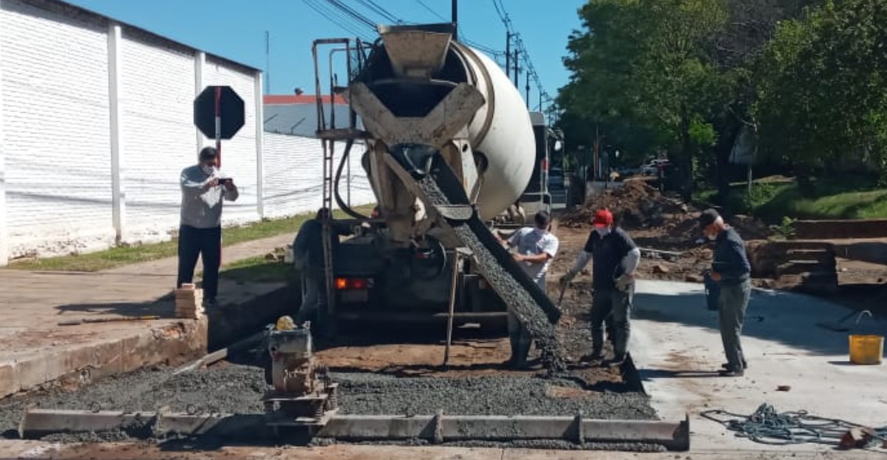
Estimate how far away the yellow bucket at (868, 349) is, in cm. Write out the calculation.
Opposite edges: (848, 349), (883, 349)
True size ≈ 34.7 cm
Size in pixels = 883 − 848 = 35 px
Focal length ≈ 1010 px
Distance = focal length × true size ÷ size in pixels = 1010 × 34.7 ÷ 35 = 1001.3 cm
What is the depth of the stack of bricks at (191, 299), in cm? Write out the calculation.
Opposite edges: (189, 283), (189, 318)
True size ≈ 38.6 cm
Size in pixels = 318 − 283 = 35 px
Distance = focal length × true size ÷ size in pixels = 1010 × 38.6 ÷ 35 = 1113.9 cm
